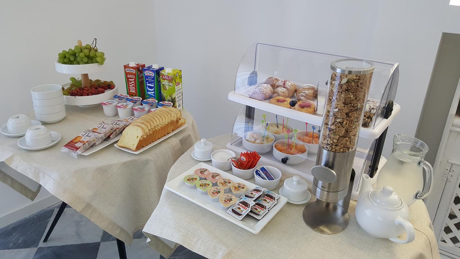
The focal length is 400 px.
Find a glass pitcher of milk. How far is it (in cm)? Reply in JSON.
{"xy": [407, 170], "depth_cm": 99.5}
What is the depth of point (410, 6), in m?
1.442
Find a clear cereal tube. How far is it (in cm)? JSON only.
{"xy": [345, 103], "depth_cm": 90.9}
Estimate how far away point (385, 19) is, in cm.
150.7
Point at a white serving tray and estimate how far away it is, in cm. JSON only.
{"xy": [215, 205], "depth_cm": 103.0}
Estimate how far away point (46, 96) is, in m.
1.427
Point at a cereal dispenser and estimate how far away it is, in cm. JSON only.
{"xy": [338, 144], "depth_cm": 94.6}
